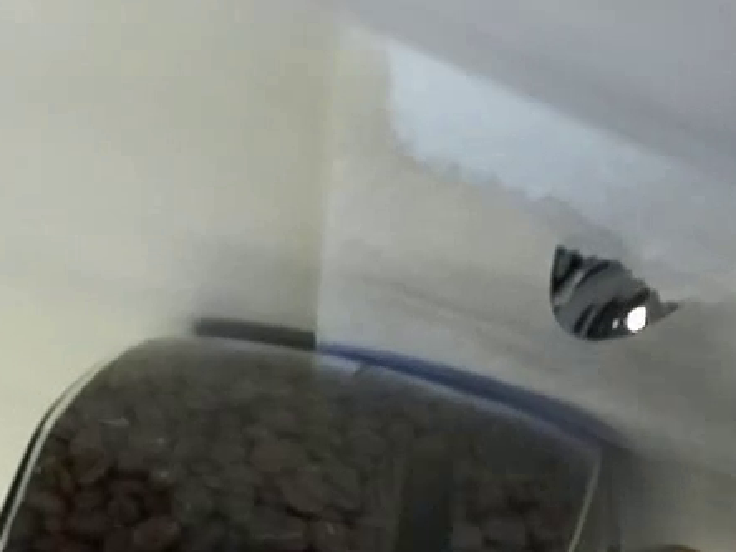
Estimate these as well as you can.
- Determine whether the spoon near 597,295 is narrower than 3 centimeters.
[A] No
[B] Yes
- B
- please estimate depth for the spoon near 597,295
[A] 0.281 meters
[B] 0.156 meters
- A
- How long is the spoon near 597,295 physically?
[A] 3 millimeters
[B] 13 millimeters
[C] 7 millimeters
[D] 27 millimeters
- D
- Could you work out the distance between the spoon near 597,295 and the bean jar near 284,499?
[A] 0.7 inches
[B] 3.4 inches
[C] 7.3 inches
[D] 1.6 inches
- B
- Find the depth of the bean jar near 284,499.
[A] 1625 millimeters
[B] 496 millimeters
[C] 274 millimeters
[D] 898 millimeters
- C
